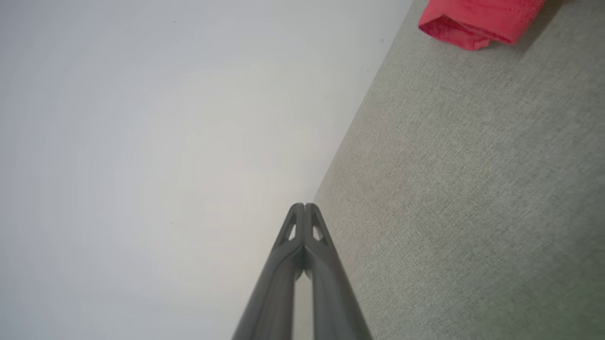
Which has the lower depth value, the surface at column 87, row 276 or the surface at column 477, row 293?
The surface at column 477, row 293.
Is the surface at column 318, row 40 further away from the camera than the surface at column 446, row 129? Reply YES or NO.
YES.
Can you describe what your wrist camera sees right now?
A plain grey, lightly textured surface fills the right side of the view, and a blank whitish area fills the left. A piece of red material, which looks like folded cloth, is partly visible at the top right. My grey gripper points up from the bottom of the image.
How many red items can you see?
One
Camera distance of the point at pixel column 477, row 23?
About 14.5 centimetres.
